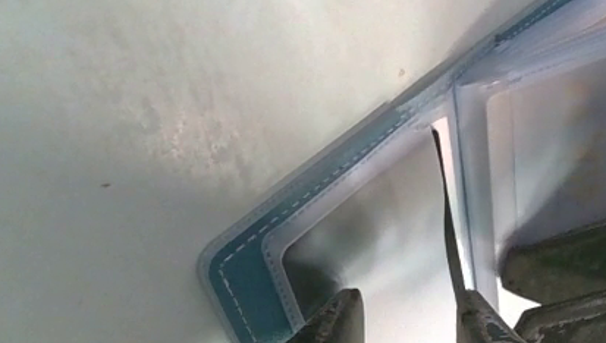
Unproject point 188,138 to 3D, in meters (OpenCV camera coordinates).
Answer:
(-0.019, -0.005, 0.113)

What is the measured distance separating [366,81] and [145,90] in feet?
0.168

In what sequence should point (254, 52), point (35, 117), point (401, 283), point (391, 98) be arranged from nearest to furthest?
point (35, 117)
point (254, 52)
point (391, 98)
point (401, 283)

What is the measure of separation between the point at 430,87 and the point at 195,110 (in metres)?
0.066

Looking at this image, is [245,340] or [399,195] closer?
[245,340]

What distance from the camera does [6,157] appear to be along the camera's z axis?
9.4cm

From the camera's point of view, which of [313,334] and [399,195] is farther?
[399,195]

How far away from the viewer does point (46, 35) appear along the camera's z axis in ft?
0.306

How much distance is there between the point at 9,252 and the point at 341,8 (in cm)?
7.3

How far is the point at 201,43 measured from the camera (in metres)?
0.110

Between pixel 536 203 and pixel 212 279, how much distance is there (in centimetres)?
10.1

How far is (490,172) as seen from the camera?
165 mm

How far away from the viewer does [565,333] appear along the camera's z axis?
0.150m

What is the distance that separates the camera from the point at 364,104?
5.55 inches

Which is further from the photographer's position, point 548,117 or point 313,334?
point 548,117

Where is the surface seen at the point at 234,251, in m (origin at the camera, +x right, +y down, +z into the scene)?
(-0.013, 0.016, 0.127)

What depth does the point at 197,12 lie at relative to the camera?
107 millimetres

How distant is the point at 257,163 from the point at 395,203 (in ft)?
0.151

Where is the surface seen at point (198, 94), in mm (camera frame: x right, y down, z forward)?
(-17, -13, 112)

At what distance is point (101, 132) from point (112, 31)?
0.049 feet

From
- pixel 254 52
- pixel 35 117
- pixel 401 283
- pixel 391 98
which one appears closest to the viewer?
pixel 35 117

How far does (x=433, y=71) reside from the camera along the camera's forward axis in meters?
0.155

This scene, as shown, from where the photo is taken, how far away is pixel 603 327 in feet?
0.480
